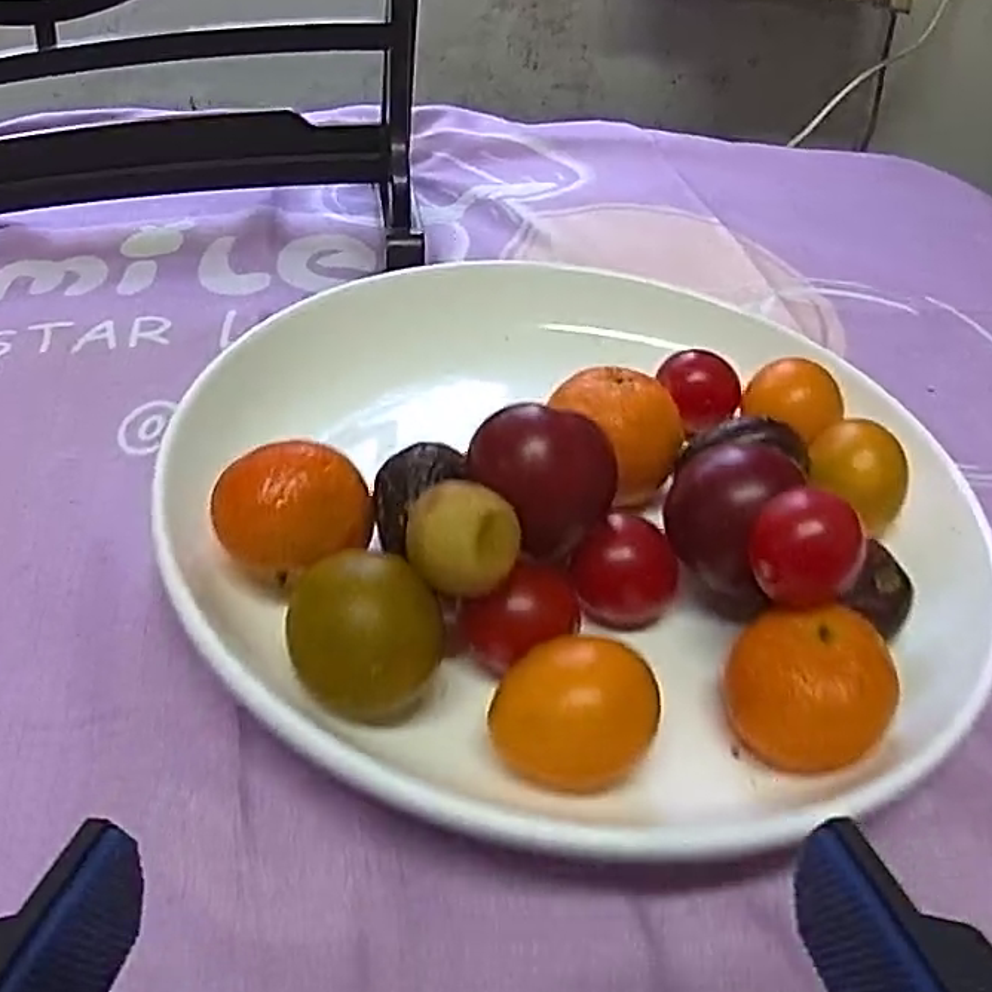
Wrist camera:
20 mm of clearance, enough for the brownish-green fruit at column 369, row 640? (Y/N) N
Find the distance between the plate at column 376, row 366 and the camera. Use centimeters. 32.2
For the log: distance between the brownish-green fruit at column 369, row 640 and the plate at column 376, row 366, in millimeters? 150
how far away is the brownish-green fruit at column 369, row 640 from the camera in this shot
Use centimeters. 20.4
